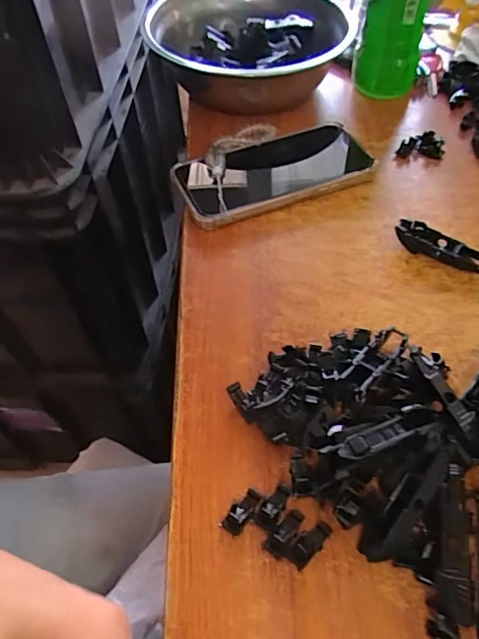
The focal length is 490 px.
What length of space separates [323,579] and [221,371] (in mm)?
140

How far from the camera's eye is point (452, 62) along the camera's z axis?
544mm

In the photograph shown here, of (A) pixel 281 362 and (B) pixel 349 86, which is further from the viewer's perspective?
(B) pixel 349 86

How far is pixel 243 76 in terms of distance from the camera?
17.66 inches

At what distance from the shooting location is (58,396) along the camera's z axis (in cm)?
68.3

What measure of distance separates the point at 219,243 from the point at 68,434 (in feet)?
1.780

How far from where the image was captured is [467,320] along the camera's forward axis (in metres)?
0.338

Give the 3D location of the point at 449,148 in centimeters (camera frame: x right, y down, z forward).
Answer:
(19.7, -15.8, 46.4)

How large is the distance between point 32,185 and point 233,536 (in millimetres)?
337

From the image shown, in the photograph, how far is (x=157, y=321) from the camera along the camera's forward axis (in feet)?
2.534

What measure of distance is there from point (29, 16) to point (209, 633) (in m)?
0.401

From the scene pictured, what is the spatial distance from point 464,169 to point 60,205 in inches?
14.09

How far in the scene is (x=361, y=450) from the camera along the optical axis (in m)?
0.249

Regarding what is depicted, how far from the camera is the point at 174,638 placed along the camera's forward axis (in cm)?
22.6

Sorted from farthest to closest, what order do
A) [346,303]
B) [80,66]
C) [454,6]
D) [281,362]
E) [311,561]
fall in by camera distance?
[454,6] > [80,66] > [346,303] > [281,362] > [311,561]

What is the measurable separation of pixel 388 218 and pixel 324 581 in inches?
11.20

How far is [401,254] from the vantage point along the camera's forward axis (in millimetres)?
380

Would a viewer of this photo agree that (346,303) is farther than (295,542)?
Yes

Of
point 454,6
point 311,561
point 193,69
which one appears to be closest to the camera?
point 311,561

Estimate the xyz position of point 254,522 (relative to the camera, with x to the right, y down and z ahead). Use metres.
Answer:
(0.008, 0.110, 0.257)

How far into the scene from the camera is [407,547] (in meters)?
0.233

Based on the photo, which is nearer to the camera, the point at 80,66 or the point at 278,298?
the point at 278,298

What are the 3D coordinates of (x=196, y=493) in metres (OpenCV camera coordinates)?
(-0.024, 0.098, 0.271)
